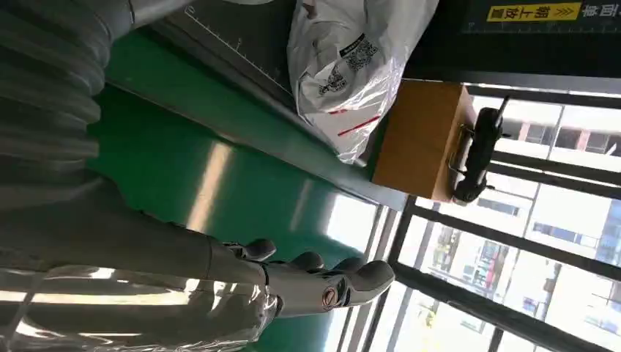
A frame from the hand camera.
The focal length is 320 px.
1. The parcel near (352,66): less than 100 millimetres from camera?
Nope
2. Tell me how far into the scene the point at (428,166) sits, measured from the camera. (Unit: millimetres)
Approximately 551 millimetres
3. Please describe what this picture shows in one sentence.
A grey robotic hand extends over a green surface, with a white plastic bag and a brown box nearby and large dark-framed windows in the background.
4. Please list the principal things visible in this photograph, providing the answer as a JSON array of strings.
["grey robotic hand and arm", "white plastic bag with printed markings", "brown box", "black object beside the brown box", "green surface", "yellow label with dark characters", "large windows with dark frames"]
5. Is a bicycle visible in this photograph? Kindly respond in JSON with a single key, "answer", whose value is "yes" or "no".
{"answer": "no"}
